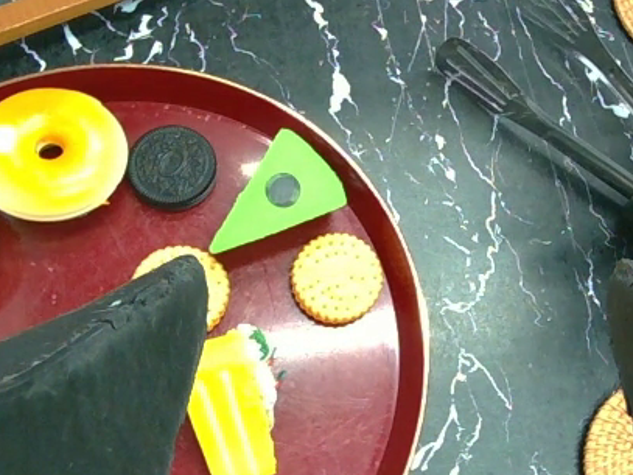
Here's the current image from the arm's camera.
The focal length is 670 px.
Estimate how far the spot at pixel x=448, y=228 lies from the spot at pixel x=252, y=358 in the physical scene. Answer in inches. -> 5.6 inches.
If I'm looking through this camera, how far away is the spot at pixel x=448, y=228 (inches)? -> 15.3 inches.
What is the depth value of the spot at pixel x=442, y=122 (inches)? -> 16.1 inches.
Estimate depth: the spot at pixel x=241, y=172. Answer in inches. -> 15.1 inches.
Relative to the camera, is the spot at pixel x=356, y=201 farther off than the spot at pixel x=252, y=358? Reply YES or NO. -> YES.
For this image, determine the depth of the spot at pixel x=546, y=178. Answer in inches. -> 15.9 inches.
